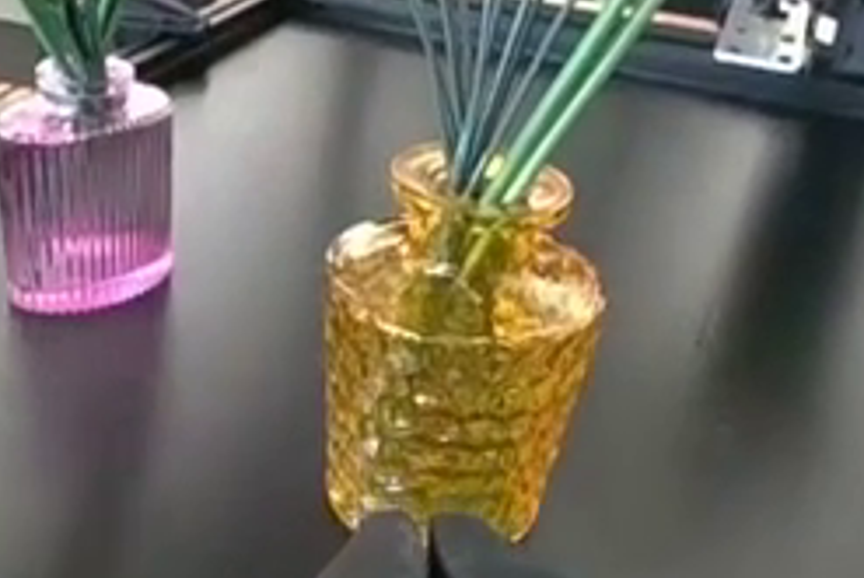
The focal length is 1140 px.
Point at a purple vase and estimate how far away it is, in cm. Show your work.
Pixel: (85, 141)
Endpoints: (83, 92), (83, 310)
Apparent size = 310 - 92 = 218 px
Actual size: about 7.7 cm
Distance from the camera = focal length * actual size / apparent size = 1140 * 7.7 / 218 = 40.3 cm
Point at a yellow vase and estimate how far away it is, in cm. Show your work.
Pixel: (466, 296)
Endpoints: (327, 330), (589, 353)
Apparent size = sqrt((589 - 327)^2 + (353 - 330)^2) = 263 px
Actual size: about 6.6 cm
Distance from the camera = focal length * actual size / apparent size = 1140 * 6.6 / 263 = 28.6 cm
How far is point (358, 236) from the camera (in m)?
0.298
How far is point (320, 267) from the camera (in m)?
0.448
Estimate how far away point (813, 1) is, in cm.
76.5
